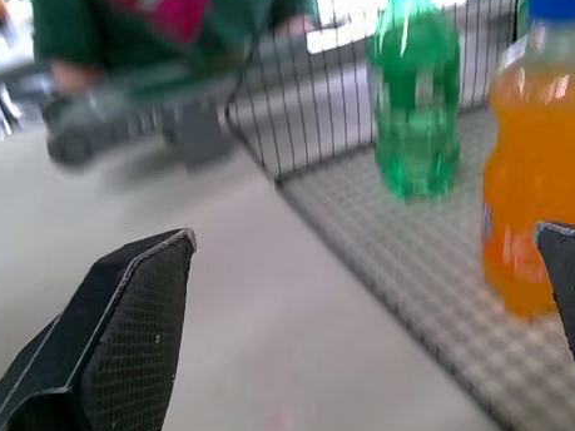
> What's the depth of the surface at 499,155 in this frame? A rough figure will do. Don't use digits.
twenty-four centimetres
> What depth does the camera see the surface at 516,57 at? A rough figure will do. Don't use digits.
twenty-two centimetres
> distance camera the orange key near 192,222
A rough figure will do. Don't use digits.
not in frame
